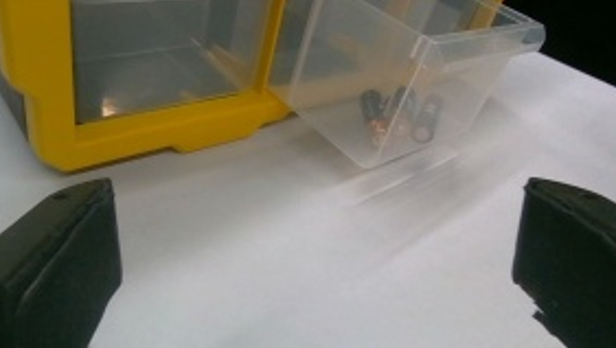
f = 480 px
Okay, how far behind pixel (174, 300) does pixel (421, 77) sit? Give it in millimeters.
approximately 39 millimeters
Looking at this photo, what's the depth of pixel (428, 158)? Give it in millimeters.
approximately 337 millimeters
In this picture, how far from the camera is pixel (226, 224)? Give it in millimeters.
approximately 235 millimeters
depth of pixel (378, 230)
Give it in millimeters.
approximately 264 millimeters
